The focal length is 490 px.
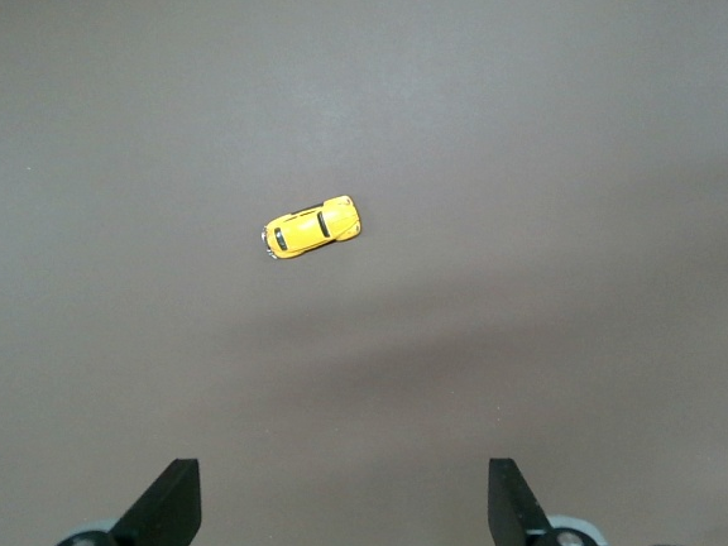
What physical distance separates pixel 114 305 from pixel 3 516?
33.0 cm

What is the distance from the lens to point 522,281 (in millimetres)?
575

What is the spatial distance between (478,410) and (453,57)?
16.32 inches

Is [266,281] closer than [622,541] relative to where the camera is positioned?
Yes

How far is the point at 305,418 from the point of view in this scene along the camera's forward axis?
0.610m

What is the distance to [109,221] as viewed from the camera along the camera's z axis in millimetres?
573

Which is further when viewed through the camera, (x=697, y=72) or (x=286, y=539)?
(x=286, y=539)

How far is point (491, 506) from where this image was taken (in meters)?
0.156

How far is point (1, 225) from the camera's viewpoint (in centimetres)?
57.5

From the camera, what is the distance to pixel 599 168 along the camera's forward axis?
55.1 centimetres

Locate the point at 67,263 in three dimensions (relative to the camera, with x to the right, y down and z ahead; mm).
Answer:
(-349, -11, 582)

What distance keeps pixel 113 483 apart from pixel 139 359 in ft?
0.575

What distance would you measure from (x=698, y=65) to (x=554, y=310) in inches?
12.29

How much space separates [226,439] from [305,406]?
110mm

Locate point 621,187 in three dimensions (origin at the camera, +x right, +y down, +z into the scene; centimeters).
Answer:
(29.6, -9.8, 55.4)

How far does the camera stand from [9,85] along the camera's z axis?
54.8 centimetres

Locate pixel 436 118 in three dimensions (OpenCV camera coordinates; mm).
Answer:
(81, -172, 546)

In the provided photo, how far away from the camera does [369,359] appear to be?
595 millimetres

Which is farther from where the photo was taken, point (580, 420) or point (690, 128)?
point (580, 420)

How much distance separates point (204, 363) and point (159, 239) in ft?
0.516

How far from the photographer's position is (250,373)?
0.601m
